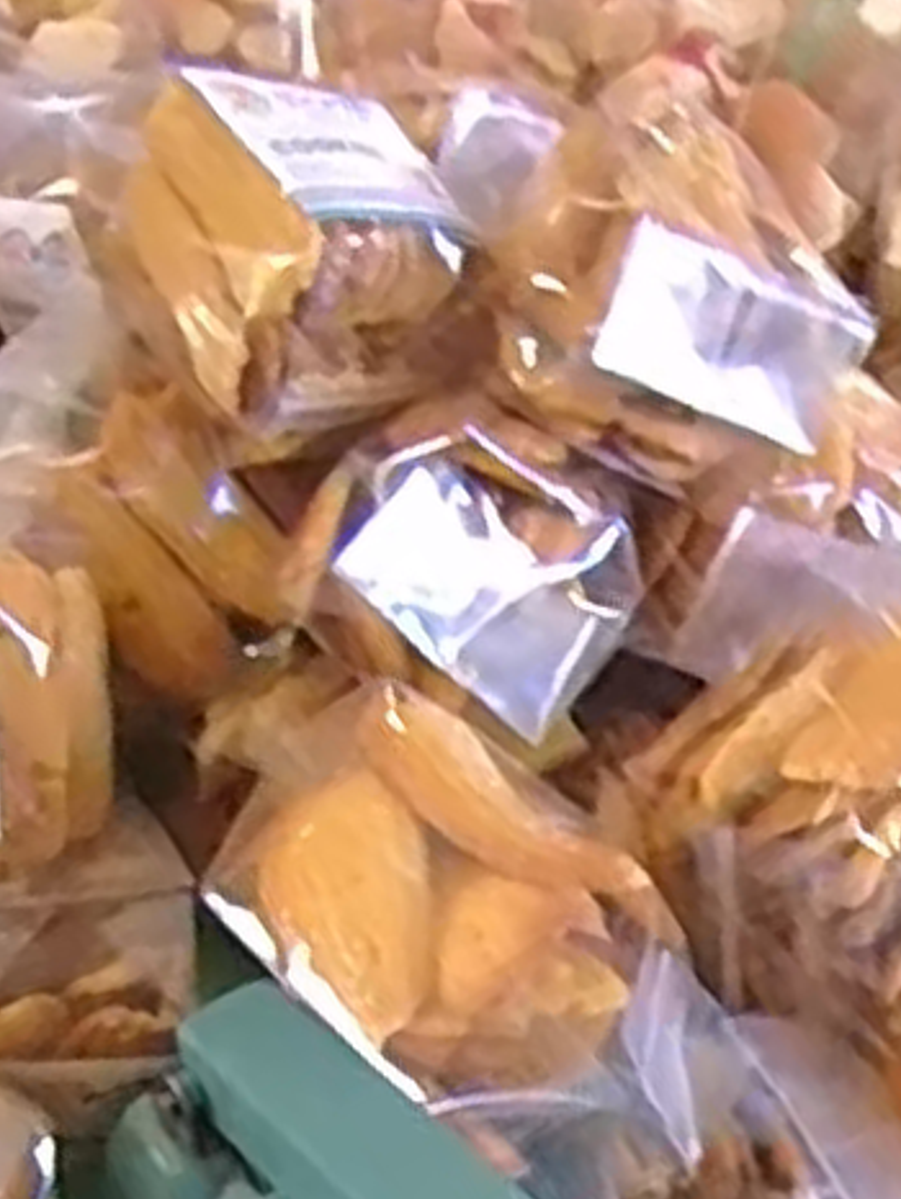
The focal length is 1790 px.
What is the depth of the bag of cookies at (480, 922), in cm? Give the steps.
Edges: (309, 719), (671, 1041)
Physical size: about 11.9 cm
Apparent size = sqrt((671 - 309)^2 + (1041 - 719)^2) = 484 px
Distance from the camera = focal length * physical size / apparent size = 1790 * 11.9 / 484 = 44.0 cm
